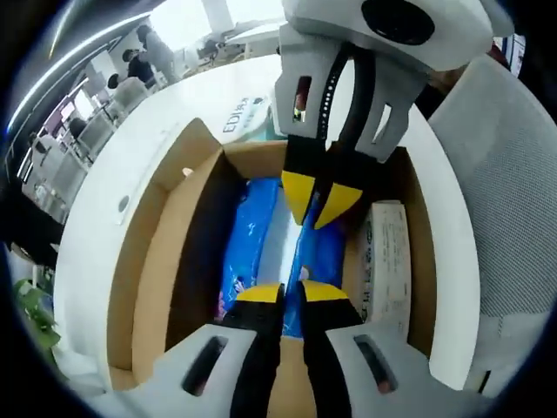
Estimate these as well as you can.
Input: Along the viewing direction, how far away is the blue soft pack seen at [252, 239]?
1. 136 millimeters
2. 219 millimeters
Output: 1
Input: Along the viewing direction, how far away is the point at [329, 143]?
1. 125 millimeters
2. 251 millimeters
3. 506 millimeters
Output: 2
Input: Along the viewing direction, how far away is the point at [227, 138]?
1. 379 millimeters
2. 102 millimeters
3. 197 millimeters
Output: 3
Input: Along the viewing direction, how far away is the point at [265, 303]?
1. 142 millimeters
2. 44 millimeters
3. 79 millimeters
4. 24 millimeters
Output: 3
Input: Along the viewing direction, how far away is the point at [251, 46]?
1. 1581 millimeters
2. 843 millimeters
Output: 1
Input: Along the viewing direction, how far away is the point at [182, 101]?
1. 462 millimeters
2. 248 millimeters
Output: 1
